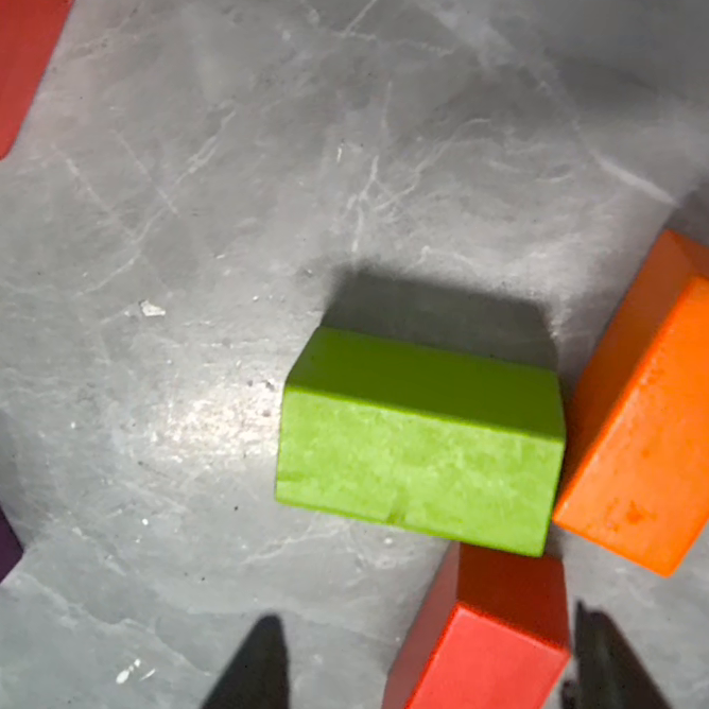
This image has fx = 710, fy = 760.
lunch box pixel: Not in frame.
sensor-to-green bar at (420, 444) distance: 6 inches.
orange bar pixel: (685, 400)
